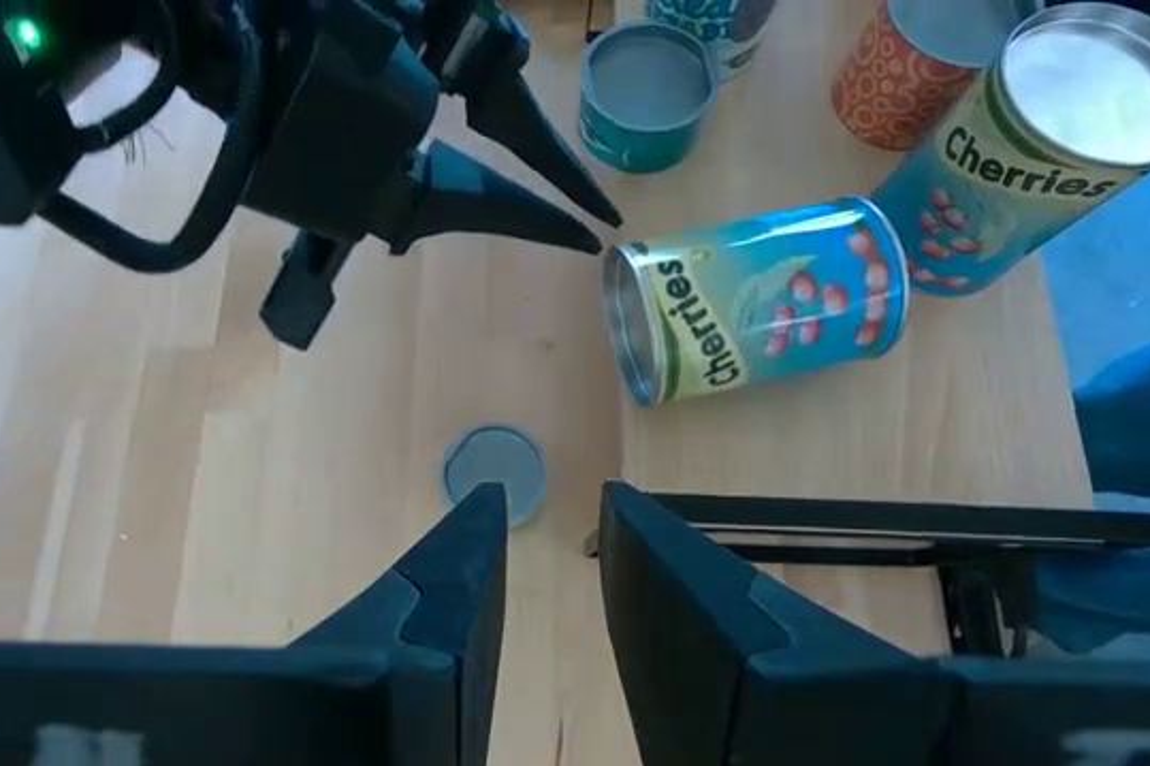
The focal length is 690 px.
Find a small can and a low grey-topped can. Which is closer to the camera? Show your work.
Small can: pixel (760, 299), depth ≈ 25.4 cm
Low grey-topped can: pixel (651, 75), depth ≈ 33.2 cm
Comparison: 25.4 < 33.2
Closer to the camera: small can
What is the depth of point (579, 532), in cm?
43.9
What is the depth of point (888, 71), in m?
0.311
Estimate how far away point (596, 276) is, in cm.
49.5
